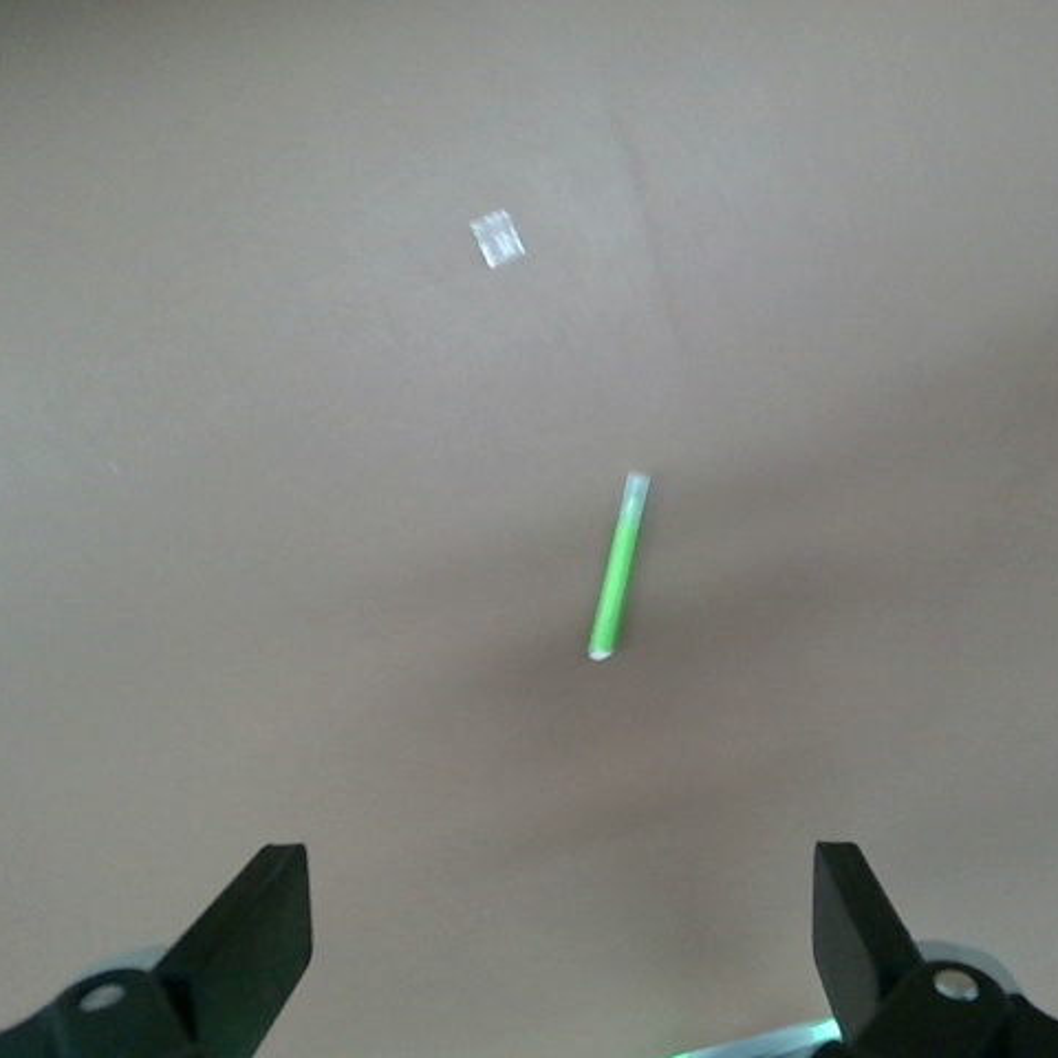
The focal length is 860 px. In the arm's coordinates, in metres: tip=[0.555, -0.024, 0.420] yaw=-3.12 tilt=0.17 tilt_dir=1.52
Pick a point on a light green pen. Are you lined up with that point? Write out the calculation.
Light green pen: pixel (638, 486)
Spot straight below the gripper: (608, 468)
Gap right in the image ≈ 0.020 m
Gap up in the image ≈ -0.010 m
Image right, in the arm's axes = (cos(yaw), sin(yaw)) = (cos(-3.12), sin(-3.12)) = (-1.000, -0.022)
Image up, in the arm's axes = (-sin(yaw), cos(yaw)) = (0.022, -1.000)
Move = gap right * image right + gap up * image up = 0.020 * (-1.000, -0.022) + (-0.010) * (0.022, -1.000) = (-0.020, 0.010) m
Goal = tip + move = (0.555, -0.024) + (-0.020, 0.010) = (0.535, -0.014) m
Distance to move = sqrt((-0.020)^2 + 0.010^2) = 0.022 m
Lined up (within 0.02 m)? 0.022 >= 0.02, so no
